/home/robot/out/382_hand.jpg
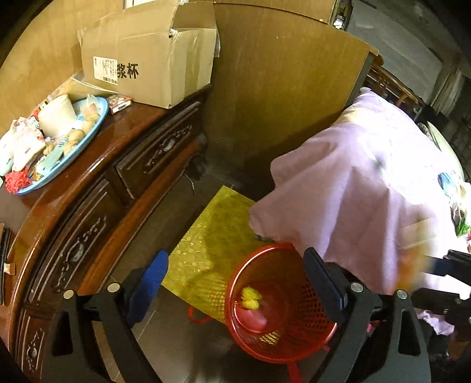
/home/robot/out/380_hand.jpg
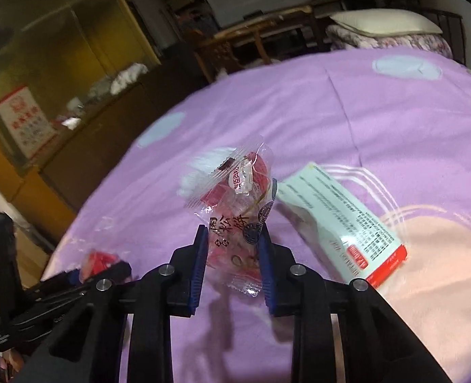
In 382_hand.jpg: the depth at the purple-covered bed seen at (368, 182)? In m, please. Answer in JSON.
{"result_m": 0.192}
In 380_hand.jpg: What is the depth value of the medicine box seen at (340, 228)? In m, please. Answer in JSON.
{"result_m": 0.122}
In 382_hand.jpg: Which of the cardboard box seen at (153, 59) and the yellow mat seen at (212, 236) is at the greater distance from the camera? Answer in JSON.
{"result": "yellow mat"}
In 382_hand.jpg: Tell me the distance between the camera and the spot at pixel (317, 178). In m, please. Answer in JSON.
{"result_m": 0.235}
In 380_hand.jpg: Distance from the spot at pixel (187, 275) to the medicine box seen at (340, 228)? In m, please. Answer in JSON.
{"result_m": 0.097}
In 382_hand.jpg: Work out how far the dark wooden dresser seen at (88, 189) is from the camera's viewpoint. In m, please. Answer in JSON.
{"result_m": 0.250}
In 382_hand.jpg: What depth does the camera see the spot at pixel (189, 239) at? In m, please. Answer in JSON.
{"result_m": 0.468}
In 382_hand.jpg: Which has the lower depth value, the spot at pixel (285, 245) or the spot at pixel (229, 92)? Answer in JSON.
{"result": "spot at pixel (285, 245)"}
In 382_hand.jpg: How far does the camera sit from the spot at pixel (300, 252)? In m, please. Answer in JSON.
{"result_m": 0.271}
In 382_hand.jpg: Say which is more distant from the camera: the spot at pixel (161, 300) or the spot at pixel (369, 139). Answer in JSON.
{"result": "spot at pixel (161, 300)"}
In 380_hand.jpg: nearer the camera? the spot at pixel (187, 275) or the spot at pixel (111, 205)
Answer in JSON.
{"result": "spot at pixel (187, 275)"}
